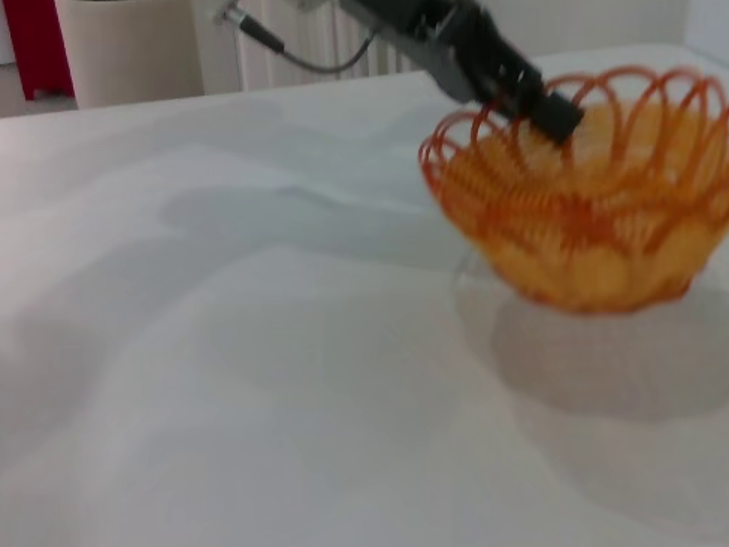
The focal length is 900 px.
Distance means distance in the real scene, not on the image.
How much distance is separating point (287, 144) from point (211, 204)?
101 mm

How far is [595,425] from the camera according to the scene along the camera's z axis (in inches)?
13.47

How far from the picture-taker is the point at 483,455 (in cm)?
33.0

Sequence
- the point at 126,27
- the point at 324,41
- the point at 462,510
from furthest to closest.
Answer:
1. the point at 126,27
2. the point at 324,41
3. the point at 462,510

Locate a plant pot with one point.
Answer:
(129, 20)

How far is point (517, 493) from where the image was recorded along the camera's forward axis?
31.2 centimetres

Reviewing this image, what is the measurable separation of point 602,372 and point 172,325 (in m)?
0.195

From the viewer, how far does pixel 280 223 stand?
0.515 meters

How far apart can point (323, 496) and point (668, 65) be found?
1.804 ft

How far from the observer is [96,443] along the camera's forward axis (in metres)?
0.349

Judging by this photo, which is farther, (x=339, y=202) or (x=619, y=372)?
(x=339, y=202)

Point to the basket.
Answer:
(605, 195)

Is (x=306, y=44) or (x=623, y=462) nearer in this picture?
(x=623, y=462)

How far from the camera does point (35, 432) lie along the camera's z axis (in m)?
0.358

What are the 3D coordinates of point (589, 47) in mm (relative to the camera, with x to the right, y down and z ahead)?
(260, -262, 1054)

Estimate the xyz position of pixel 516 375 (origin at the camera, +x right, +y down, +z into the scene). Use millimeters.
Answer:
(63, 42, 372)

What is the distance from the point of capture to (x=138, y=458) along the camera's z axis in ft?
1.118

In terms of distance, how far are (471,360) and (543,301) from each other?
0.051m

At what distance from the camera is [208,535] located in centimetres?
30.3
